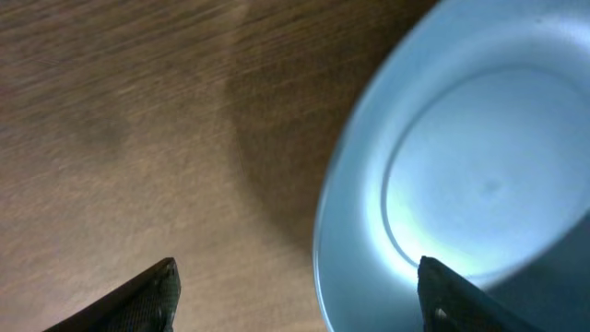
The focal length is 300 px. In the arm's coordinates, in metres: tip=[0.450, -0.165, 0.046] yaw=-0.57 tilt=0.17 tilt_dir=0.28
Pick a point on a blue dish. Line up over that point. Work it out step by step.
Blue dish: at (457, 183)
Going straight down, the gripper lands at: (280, 205)
Gap right in the image ~ 0.089 m
Gap up in the image ~ 0.008 m
Image right, in the arm's axes = (cos(yaw), sin(yaw)) = (cos(-0.57), sin(-0.57)) = (0.842, -0.540)
Image up, in the arm's axes = (-sin(yaw), cos(yaw)) = (0.540, 0.842)
Move = gap right * image right + gap up * image up = 0.089 * (0.842, -0.540) + 0.008 * (0.540, 0.842) = (0.079, -0.041) m
Goal = tip + move = (0.450, -0.165) + (0.079, -0.041) = (0.529, -0.206) m
Length of the move = sqrt(0.079**2 + (-0.041)**2) = 0.089 m
Already lined up (within 0.02 m)? 0.089 >= 0.02, so no
